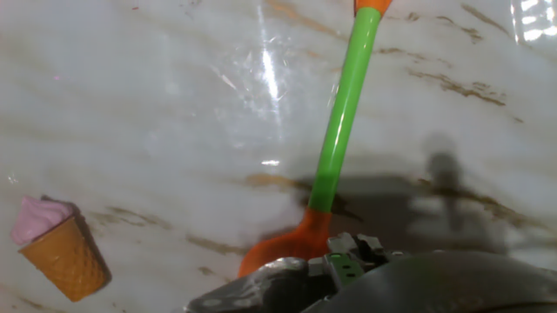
**How far is it from the spot at pixel column 371, row 225 over to the spot at pixel column 70, row 63 in centimetres?**
29.5

**What distance is the spot at pixel column 34, row 45 from the camera at in centimetres?**
33.4

**How far off is the spot at pixel column 236, row 209 from the spot at pixel column 428, row 64 in centimetres?**
21.0

**please estimate depth for the spot at pixel column 428, row 64
Give it in centimetres.**
34.1

**What's the distance from my viewpoint to the spot at pixel column 236, row 209 in centimetres?**
34.9

**Q: distance between the spot at pixel column 34, row 45 and the spot at pixel column 64, row 103 in centimetres?**
5.5

